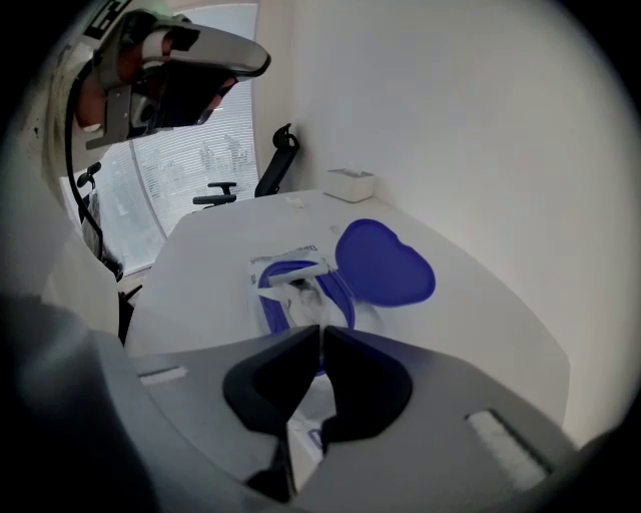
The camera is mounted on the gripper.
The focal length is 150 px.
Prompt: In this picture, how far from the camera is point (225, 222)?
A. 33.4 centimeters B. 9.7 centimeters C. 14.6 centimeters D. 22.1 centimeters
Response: A

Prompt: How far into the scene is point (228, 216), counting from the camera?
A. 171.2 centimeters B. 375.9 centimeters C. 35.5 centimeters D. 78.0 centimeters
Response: C

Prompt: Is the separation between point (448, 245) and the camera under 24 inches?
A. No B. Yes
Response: B

